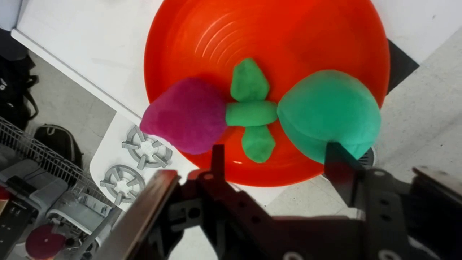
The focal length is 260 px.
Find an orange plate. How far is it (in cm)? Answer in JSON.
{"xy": [288, 36], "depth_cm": 19.9}
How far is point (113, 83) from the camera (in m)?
0.25
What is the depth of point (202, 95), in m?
0.20
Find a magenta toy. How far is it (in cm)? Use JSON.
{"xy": [190, 115], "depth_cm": 19.6}
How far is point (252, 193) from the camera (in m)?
0.27
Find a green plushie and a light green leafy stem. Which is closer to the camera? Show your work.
Green plushie: at (330, 111), depth ≈ 15.8 cm
Light green leafy stem: at (251, 113), depth ≈ 20.8 cm
Depths: 15.8 < 20.8
Closer to the camera: green plushie
